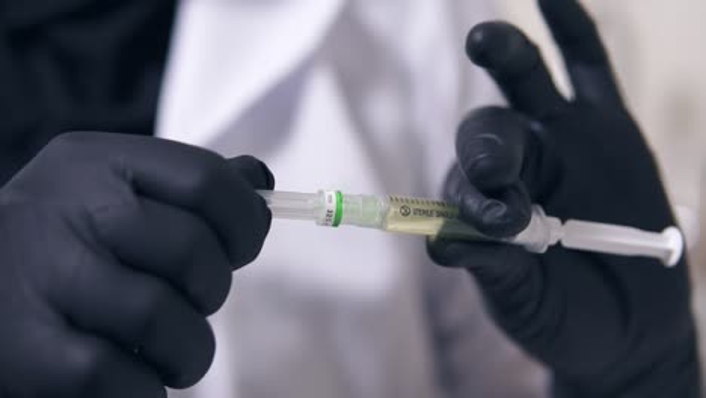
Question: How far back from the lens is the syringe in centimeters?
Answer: 33.4

